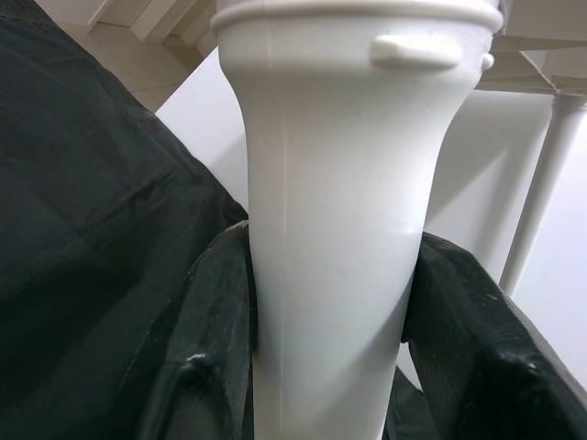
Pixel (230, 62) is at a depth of 6 centimeters.
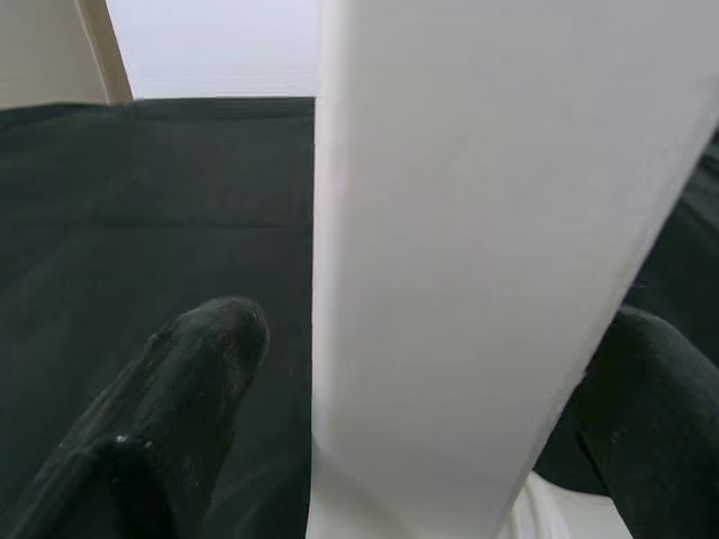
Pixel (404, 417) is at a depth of 7 centimeters.
